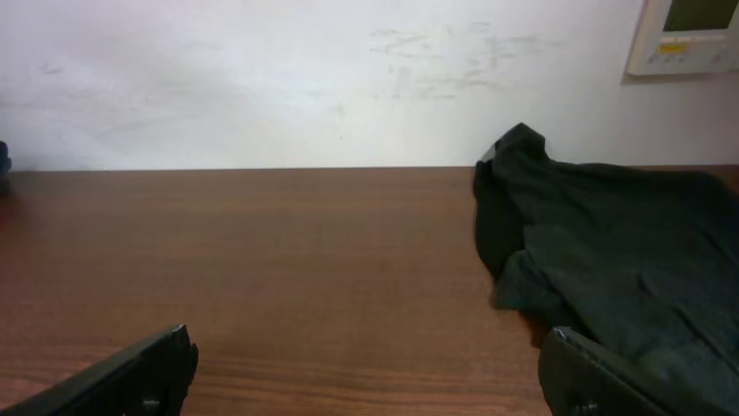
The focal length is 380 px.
how much further forward from the fingertips to the black garment at pixel column 609, row 238
(in centimeters) Leave out the unit. 26.4
You're trying to reach the black garment at pixel column 609, row 238. Move left or right? right
